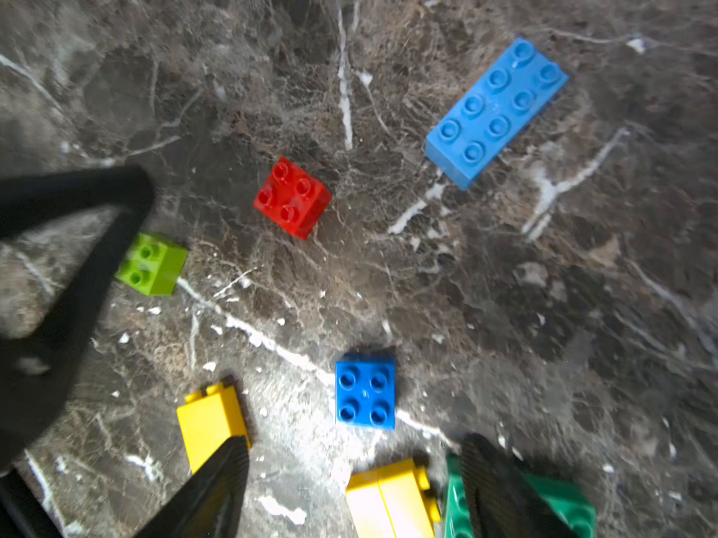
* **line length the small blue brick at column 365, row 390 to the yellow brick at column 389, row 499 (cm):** 5
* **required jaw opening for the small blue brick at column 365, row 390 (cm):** 3
